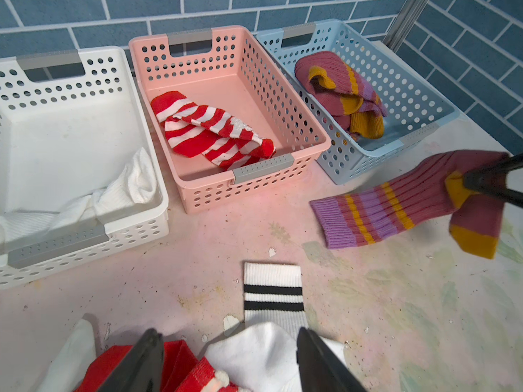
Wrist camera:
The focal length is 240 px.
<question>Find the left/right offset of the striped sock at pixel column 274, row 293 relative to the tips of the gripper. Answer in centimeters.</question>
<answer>right: 5.4 centimeters</answer>
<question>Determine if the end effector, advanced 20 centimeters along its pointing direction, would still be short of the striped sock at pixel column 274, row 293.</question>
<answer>nope</answer>
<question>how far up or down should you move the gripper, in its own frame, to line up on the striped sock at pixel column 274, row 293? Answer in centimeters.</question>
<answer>down: 14.0 centimeters</answer>
